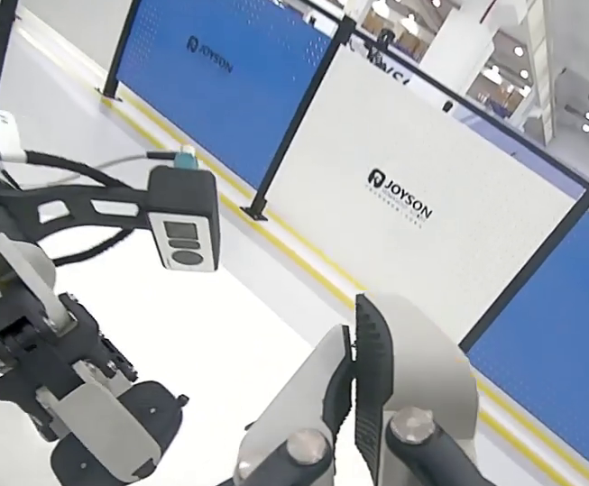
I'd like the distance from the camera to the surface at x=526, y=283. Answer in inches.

Approximately 59.8 inches.

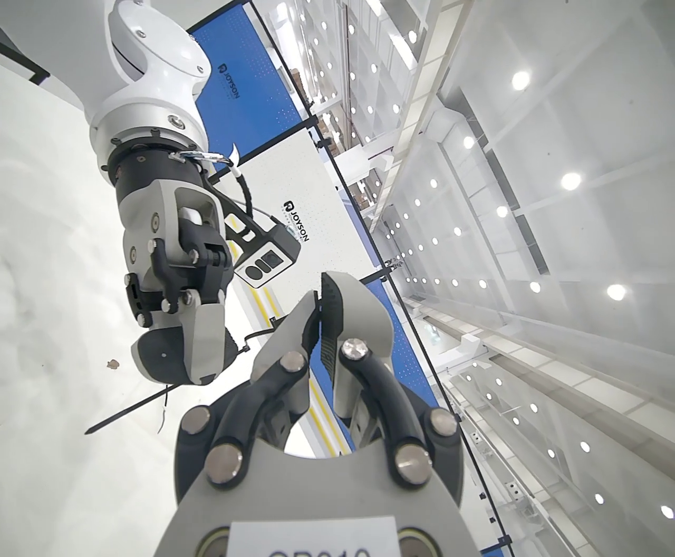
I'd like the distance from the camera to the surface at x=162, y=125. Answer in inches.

Approximately 7.4 inches.

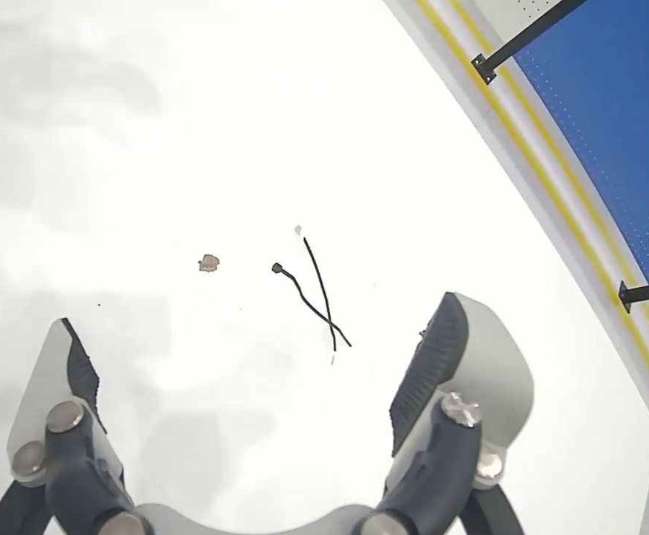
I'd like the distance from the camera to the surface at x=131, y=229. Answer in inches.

Approximately 7.6 inches.

